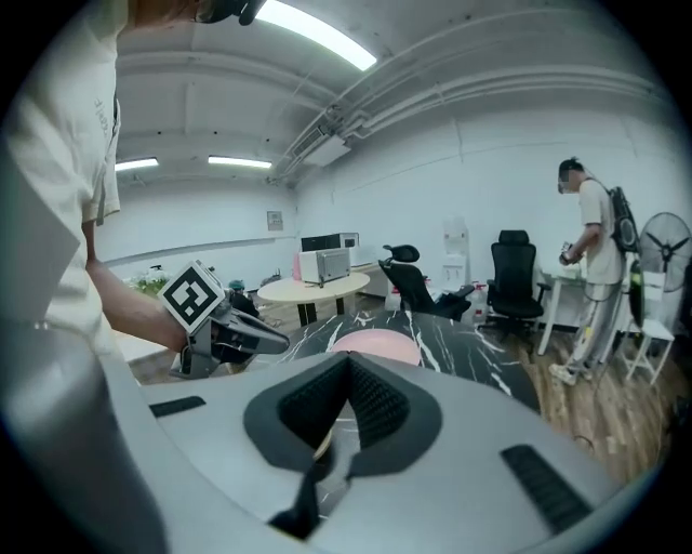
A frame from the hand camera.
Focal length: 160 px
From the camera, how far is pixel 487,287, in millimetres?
1527 mm

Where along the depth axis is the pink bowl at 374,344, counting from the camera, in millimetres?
494 mm

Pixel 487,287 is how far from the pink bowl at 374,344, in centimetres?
181.7 cm

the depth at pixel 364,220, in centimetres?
286.3 cm

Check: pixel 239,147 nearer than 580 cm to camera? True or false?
true

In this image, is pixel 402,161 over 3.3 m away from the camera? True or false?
false

